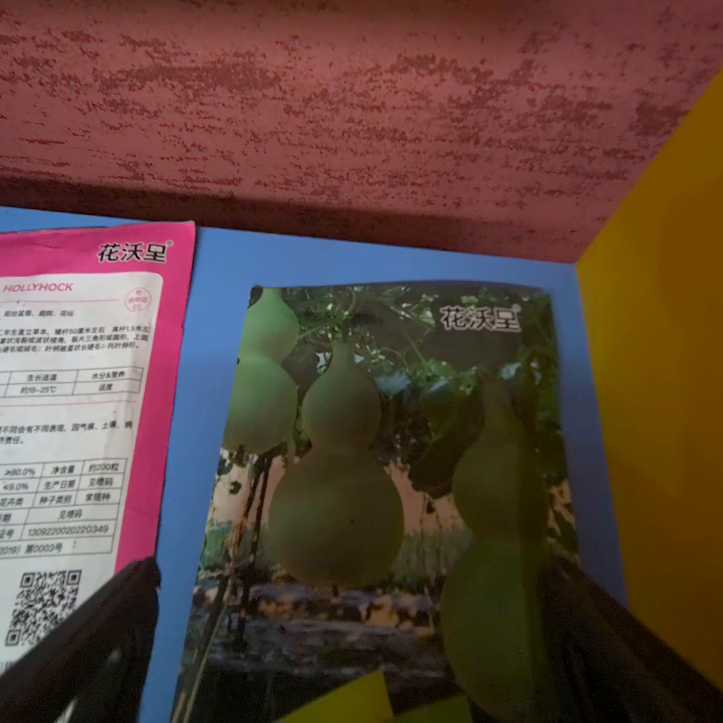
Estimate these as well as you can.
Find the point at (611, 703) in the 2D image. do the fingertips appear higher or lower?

Higher

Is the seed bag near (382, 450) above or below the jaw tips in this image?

Above

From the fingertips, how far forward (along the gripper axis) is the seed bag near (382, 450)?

1.5 inches

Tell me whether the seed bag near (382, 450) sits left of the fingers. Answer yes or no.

No

